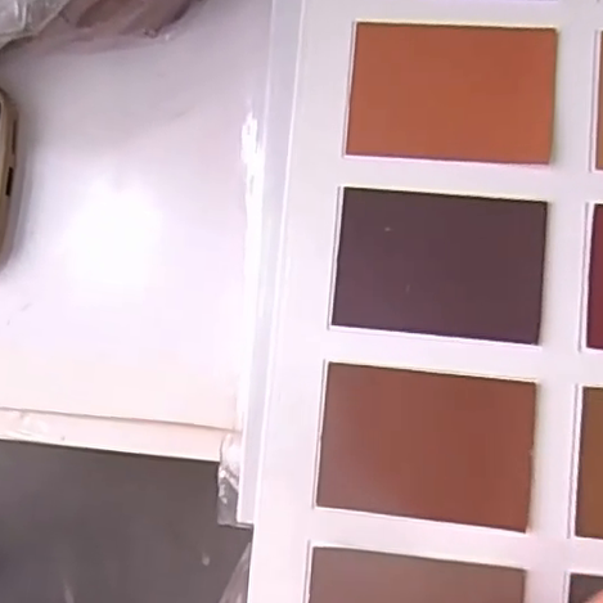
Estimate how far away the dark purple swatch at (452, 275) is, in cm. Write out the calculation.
Edges: (336, 255), (543, 274)
Real size ≈ 7.0 cm
Size in pixels = √((543 - 336)² + (274 - 255)²) = 208 px
Focal length ≈ 790 px
Distance = focal length × real size / size in pixels = 790 × 7.0 / 208 = 26.6 cm
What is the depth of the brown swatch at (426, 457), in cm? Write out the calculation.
Edges: (321, 435), (533, 458)
Real size ≈ 7.0 cm
Size in pixels = √((533 - 321)² + (458 - 435)²) = 213 px
Distance = focal length × real size / size in pixels = 790 × 7.0 / 213 = 26.0 cm
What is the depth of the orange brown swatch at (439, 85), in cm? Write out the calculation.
Edges: (350, 88), (555, 97)
Real size ≈ 7.0 cm
Size in pixels = √((555 - 350)² + (97 - 88)²) = 205 px
Distance = focal length × real size / size in pixels = 790 × 7.0 / 205 = 27.0 cm
